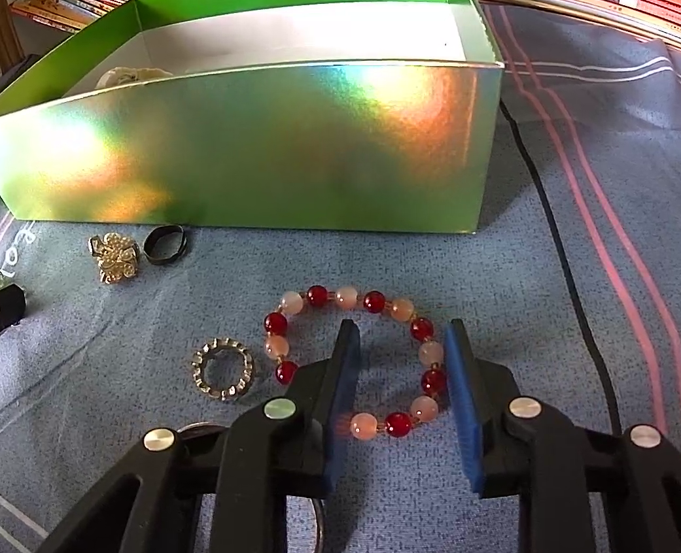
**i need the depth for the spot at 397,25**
25.8 centimeters

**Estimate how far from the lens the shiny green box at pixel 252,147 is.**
13.3 centimeters

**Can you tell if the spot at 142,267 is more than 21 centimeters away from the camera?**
no

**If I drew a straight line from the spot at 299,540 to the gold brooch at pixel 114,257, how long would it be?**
13.2 centimeters

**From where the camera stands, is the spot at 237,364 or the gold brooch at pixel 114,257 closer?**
the spot at 237,364

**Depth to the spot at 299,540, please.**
9.8 centimeters

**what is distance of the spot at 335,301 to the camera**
14.6 centimeters

